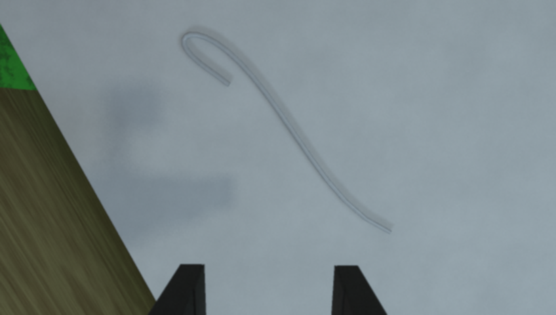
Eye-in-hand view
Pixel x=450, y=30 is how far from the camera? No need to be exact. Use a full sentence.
Along the camera's viewing axis, pixel x=450, y=30 is 315 millimetres out.
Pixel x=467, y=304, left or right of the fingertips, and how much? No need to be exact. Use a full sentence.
The arm's lateral step to align the jaws with pixel x=467, y=304 is 227 millimetres to the right.
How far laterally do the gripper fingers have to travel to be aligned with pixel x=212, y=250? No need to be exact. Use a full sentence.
The lateral offset of pixel x=212, y=250 from the gripper fingertips is 67 millimetres to the left.
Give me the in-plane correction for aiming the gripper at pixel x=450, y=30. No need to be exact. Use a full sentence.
The gripper is lined up with pixel x=450, y=30 once it moves 183 millimetres to the right and 139 millimetres up.
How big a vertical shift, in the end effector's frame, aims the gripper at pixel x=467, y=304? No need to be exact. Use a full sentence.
The up/down move of the end effector in its own frame that lines it up with pixel x=467, y=304 is 164 millimetres down.
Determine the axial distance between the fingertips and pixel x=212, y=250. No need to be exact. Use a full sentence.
In the gripper's forward direction, the gap from the tips to pixel x=212, y=250 measures 204 millimetres.
